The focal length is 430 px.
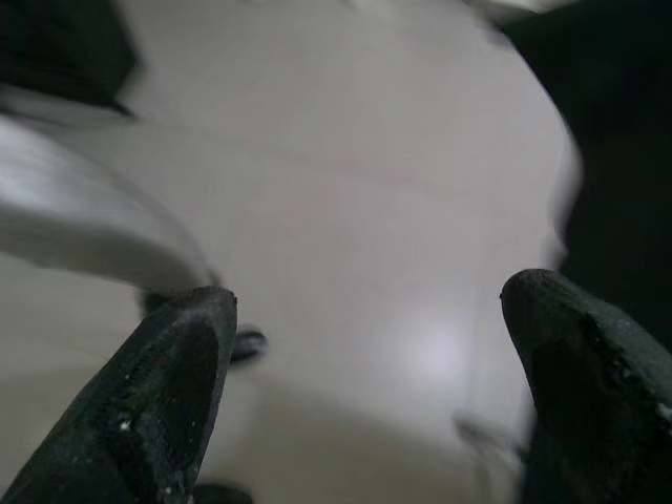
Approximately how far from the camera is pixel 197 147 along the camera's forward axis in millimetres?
876

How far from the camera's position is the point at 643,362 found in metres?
0.062

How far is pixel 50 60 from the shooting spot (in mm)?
819

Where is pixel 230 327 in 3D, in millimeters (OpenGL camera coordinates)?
(-25, -19, -99)

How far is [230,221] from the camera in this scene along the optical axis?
845mm

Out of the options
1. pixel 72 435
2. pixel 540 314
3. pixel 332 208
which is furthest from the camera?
pixel 332 208

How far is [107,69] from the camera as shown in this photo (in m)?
0.843

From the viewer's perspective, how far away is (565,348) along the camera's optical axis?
0.243 feet

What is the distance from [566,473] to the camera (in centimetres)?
7.0

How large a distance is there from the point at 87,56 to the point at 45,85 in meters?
0.129

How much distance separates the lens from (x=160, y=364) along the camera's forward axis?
0.221 ft

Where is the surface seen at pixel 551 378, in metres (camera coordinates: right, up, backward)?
(0.040, -0.024, -0.078)

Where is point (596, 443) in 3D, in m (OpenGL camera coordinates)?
(0.040, -0.030, -0.066)

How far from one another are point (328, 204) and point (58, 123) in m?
0.588

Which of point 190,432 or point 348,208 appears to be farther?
point 348,208

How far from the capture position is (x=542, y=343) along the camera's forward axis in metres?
0.082

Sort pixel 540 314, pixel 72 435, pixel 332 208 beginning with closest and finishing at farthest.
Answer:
pixel 72 435
pixel 540 314
pixel 332 208

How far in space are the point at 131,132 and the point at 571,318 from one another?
38.03 inches

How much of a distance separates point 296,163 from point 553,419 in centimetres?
83.6

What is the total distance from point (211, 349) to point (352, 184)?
80.5 cm

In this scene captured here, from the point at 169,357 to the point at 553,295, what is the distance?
69 millimetres

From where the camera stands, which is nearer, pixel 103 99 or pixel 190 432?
pixel 190 432

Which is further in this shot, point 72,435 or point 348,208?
point 348,208
